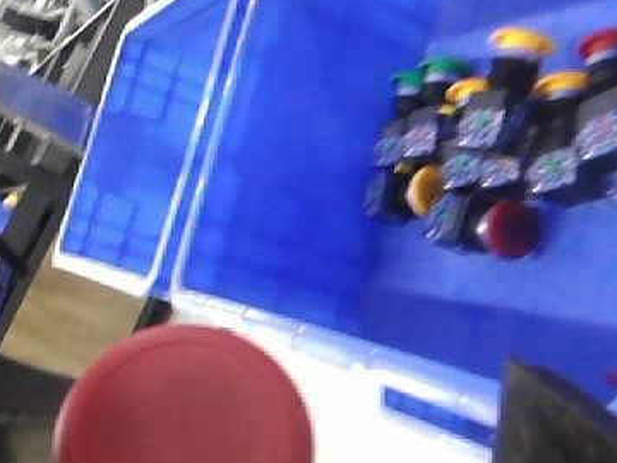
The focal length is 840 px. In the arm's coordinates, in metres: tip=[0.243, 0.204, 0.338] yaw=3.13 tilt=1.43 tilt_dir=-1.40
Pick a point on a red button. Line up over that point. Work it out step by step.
Red button: at (184, 432)
Going straight down, the gripper lands at: (235, 445)
Offset right in the image ≈ -0.005 m
Offset up in the image ≈ 0.003 m
Image right, in the arm's axes = (cos(yaw), sin(yaw)) = (cos(3.13), sin(3.13)) = (-1.000, 0.012)
Image up, in the arm's axes = (-sin(yaw), cos(yaw)) = (-0.012, -1.000)
Move = offset right × image right + offset up × image up = -0.005 × (-1.000, 0.012) + 0.003 × (-0.012, -1.000) = (0.005, -0.003) m
Target = tip + move = (0.243, 0.204) + (0.005, -0.003) = (0.248, 0.201) m
Length of the move = √(0.005² + (-0.003)²) = 0.006 m
Lined up before the move (within 0.02 m)? 0.006 < 0.02, so yes
